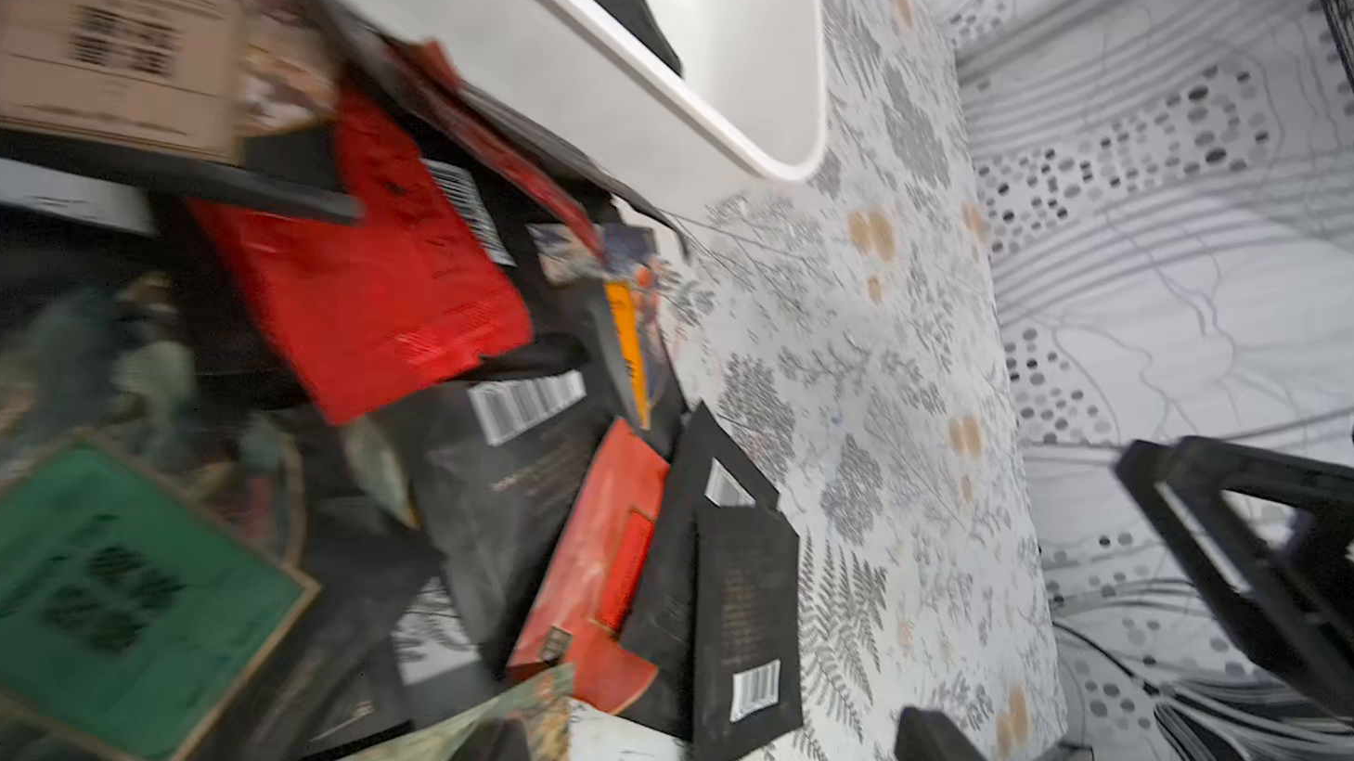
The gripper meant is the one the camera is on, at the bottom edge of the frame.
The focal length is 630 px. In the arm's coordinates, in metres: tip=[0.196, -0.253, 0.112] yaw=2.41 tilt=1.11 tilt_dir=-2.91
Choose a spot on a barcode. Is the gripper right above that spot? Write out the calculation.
Barcode: pixel (521, 403)
Spot straight below the gripper: (409, 702)
Error right in the picture ≈ 0.015 m
Error up in the picture ≈ 0.073 m
Picture right, in the arm's axes = (cos(yaw), sin(yaw)) = (cos(2.41), sin(2.41)) = (-0.744, 0.668)
Picture up, in the arm's axes = (-sin(yaw), cos(yaw)) = (-0.668, -0.744)
Move = error right × picture right + error up × picture up = 0.015 × (-0.744, 0.668) + 0.073 × (-0.668, -0.744) = (-0.060, -0.044) m
New position = tip + move = (0.196, -0.253) + (-0.060, -0.044) = (0.136, -0.297) m
Length of the move = √((-0.060)² + (-0.044)²) = 0.074 m
Lined up (within 0.02 m)? 0.074 ≥ 0.02, so no
